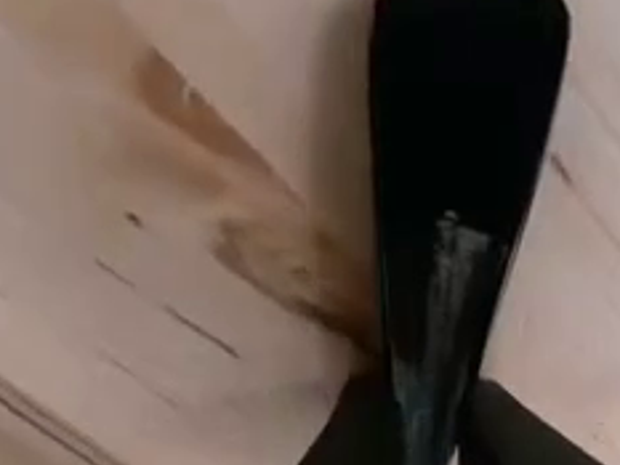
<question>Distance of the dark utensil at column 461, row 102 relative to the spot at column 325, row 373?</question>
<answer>1.5 inches</answer>
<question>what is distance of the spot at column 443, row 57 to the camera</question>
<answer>3.2 inches</answer>
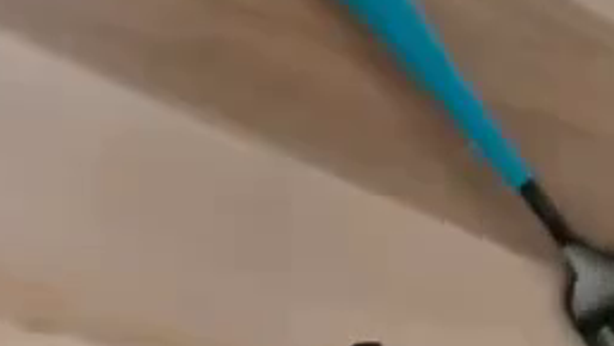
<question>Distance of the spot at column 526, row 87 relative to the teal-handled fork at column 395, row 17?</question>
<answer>1.0 inches</answer>
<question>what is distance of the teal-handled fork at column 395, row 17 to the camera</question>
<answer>5.0 inches</answer>
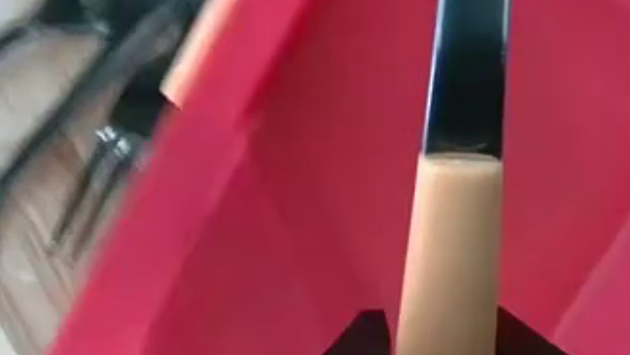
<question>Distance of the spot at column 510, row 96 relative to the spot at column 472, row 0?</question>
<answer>3.6 inches</answer>
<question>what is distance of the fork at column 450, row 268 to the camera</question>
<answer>3.2 inches</answer>
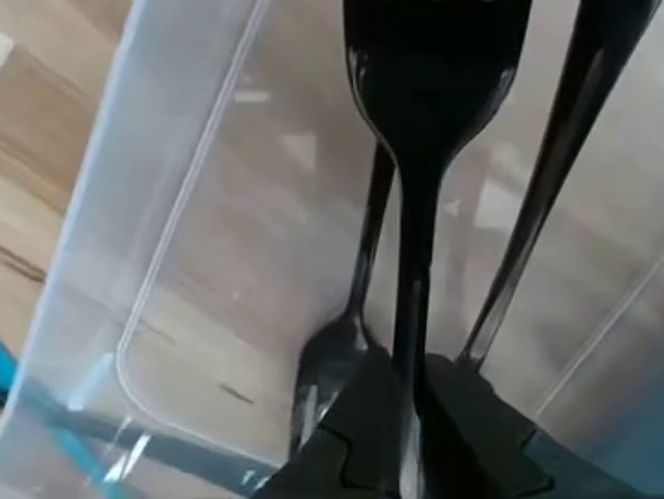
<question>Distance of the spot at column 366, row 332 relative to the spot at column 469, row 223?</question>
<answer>1.7 inches</answer>
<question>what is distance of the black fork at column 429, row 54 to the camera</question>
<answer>3.6 inches</answer>
